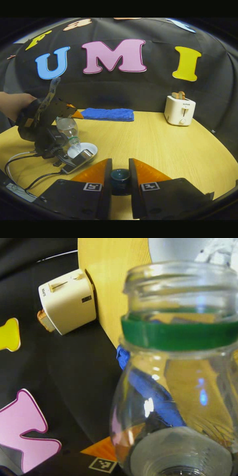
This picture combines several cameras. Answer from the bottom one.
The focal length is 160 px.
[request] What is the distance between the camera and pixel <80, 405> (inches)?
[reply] Somewhere near 18.5 inches.
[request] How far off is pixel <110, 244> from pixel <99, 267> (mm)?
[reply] I get 108 millimetres.
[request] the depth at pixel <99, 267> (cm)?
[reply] It's 36.7 centimetres away.
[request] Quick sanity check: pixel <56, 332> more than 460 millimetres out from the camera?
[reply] Yes.
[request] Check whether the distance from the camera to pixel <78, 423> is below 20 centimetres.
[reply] No.
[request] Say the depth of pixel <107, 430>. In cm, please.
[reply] Approximately 43.8 centimetres.
